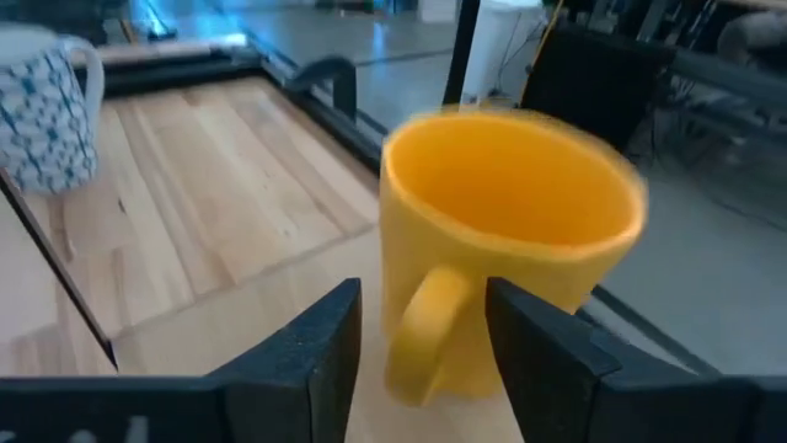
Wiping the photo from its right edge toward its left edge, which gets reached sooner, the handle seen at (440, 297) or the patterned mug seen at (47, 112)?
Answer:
The handle.
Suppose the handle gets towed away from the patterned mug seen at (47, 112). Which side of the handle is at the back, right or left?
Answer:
Left.
